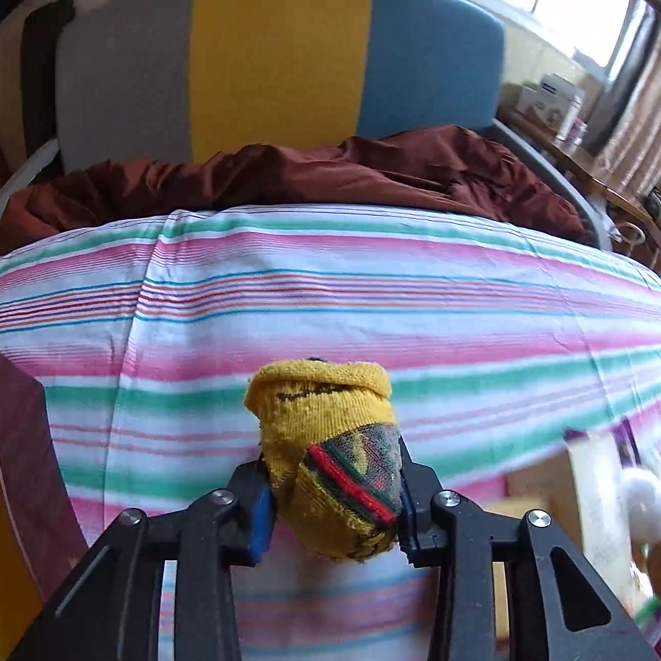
Query: Tell me if the rolled yellow sock would slide into a 20 millimetres opening without touching the sides.
Result: no
Query: Estimate the camera's range to the maroon cloth.
Result: 226 millimetres, roughly.
Query: What is the distance between the striped bedcover at pixel (386, 316) and the rolled yellow sock at pixel (330, 448), measured point to point?
Result: approx 123 millimetres
